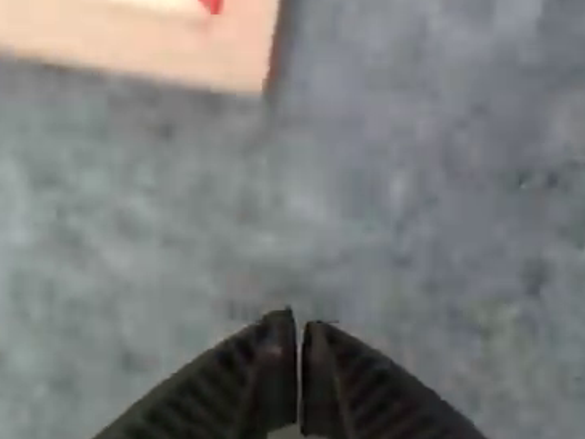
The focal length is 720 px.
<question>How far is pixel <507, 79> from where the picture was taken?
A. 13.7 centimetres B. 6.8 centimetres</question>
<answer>A</answer>
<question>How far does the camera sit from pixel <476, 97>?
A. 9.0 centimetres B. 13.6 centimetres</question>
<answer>B</answer>
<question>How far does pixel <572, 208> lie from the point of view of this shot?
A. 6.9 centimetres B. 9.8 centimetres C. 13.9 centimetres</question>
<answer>C</answer>
